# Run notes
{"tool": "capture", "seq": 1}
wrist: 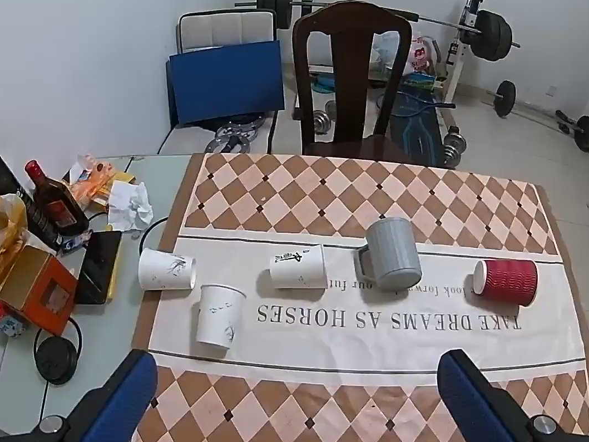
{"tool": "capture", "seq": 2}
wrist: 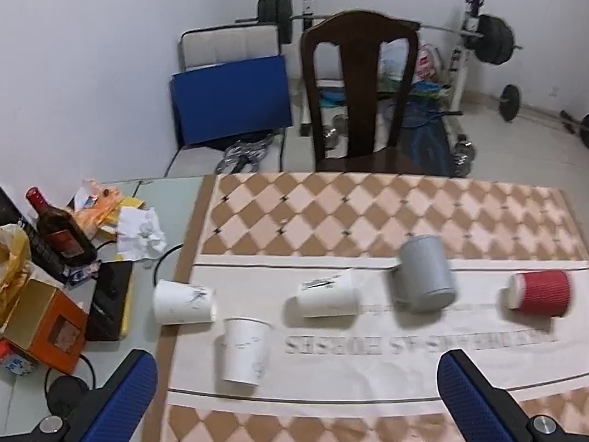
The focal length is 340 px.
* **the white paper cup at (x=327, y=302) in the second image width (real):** 6.0 centimetres
